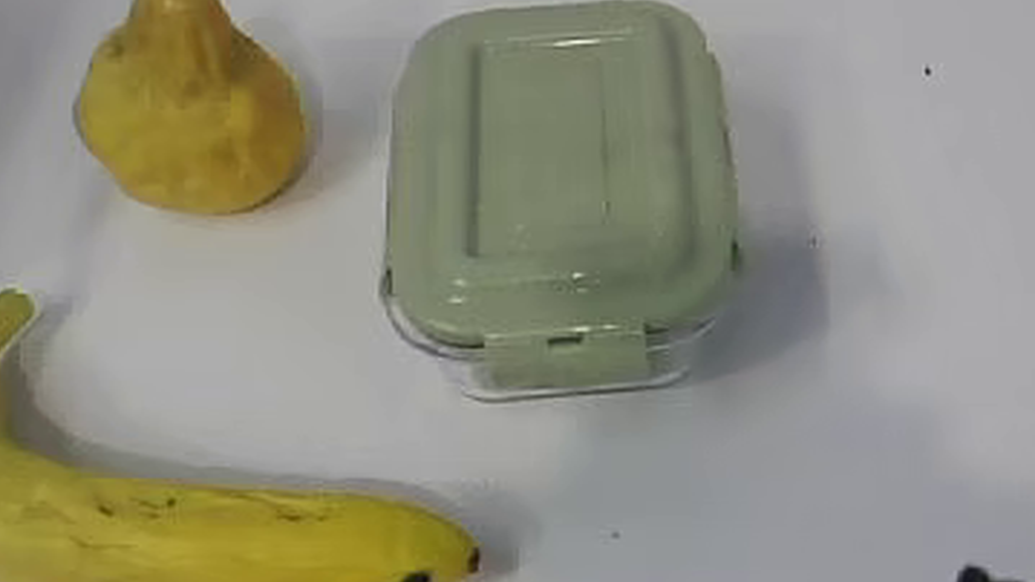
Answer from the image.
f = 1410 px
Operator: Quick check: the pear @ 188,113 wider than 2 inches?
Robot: yes
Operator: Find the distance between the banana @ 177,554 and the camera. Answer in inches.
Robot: 15.3 inches
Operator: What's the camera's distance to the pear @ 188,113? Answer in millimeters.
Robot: 467 millimeters
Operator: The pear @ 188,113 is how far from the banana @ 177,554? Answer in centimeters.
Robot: 15.9 centimeters
